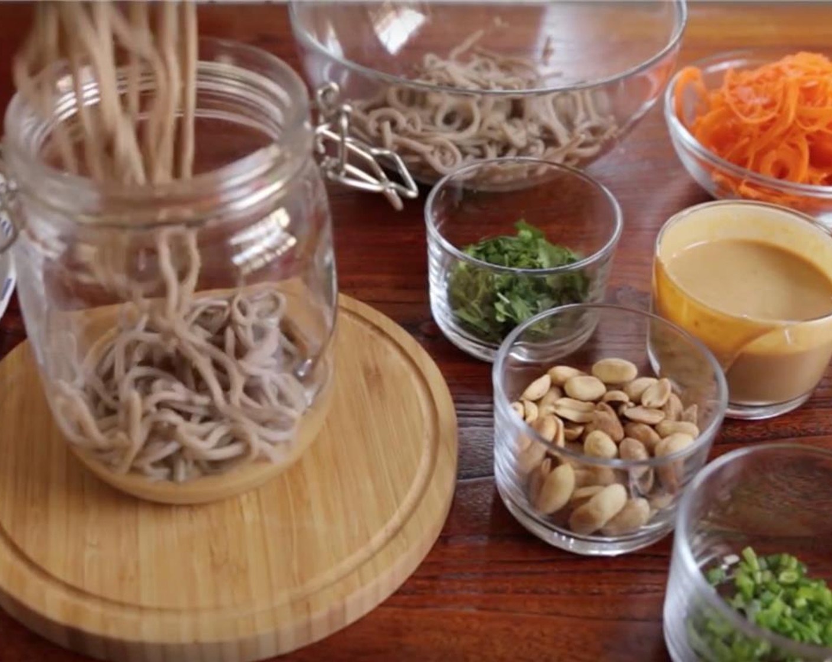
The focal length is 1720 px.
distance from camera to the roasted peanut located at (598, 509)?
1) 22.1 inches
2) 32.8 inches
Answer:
1
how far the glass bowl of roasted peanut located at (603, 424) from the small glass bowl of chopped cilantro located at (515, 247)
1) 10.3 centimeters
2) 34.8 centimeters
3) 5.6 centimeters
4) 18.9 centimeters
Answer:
1
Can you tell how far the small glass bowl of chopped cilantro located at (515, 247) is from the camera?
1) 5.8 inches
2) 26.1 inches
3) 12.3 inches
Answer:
2
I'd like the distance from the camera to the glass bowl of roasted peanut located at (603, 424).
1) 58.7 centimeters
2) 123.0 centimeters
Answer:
1
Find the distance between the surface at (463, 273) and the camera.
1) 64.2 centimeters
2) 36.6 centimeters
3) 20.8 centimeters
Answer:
1
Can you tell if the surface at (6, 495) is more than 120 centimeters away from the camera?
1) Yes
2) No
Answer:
2
